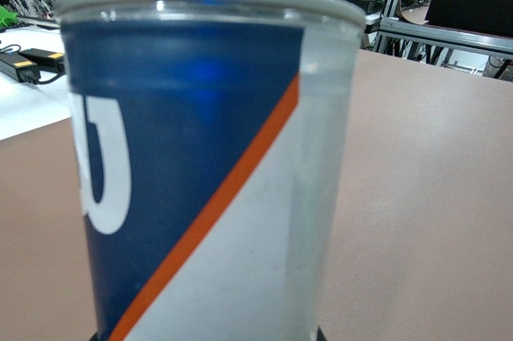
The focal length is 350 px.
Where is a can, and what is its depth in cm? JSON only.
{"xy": [210, 89], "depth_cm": 6.9}
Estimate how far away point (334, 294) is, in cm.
30.7
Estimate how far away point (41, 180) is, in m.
0.42
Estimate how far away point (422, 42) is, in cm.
142.8
